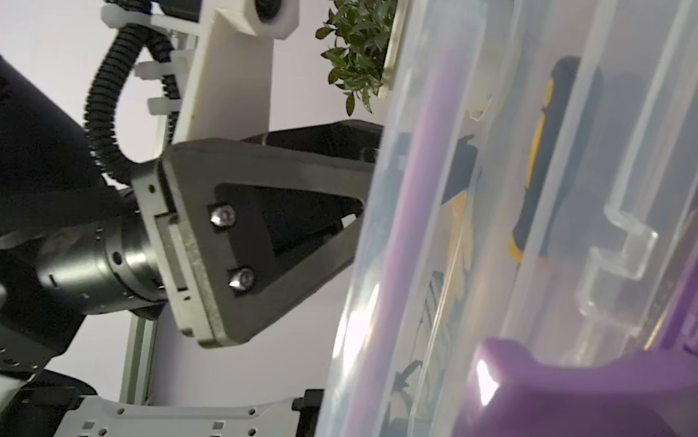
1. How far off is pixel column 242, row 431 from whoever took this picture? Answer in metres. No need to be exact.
around 0.45 metres
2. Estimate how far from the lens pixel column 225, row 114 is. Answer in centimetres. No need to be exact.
around 21 centimetres
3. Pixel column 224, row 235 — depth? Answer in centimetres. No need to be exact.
around 18 centimetres
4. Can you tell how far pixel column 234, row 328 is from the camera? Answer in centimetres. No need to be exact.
around 18 centimetres
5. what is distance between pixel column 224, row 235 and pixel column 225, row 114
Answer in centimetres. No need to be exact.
around 5 centimetres
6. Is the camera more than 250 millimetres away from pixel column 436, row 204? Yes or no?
no
